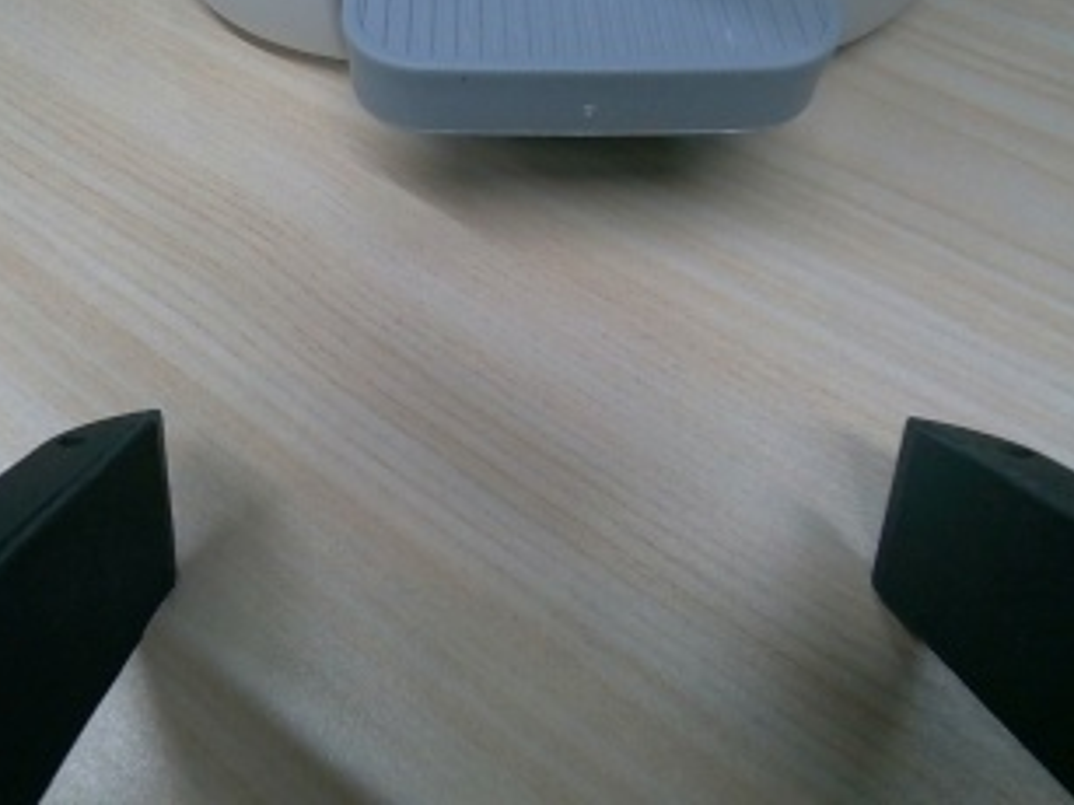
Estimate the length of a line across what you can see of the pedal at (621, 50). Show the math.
True size ≈ 6.2 cm
Edges: (348, 50), (830, 50)
Size in pixels = 830 - 348 = 482 px
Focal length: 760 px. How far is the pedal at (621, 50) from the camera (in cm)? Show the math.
Depth = focal length × true size / size in pixels = 760 × 6.2 / 482 = 9.8 cm
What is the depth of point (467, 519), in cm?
10.2
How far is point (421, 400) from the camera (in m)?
0.11
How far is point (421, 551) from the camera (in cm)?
10.0
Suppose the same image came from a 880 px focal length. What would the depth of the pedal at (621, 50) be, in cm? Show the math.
Depth = focal length × true size / size in pixels = 880 × 6.2 / 482 = 11.3 cm
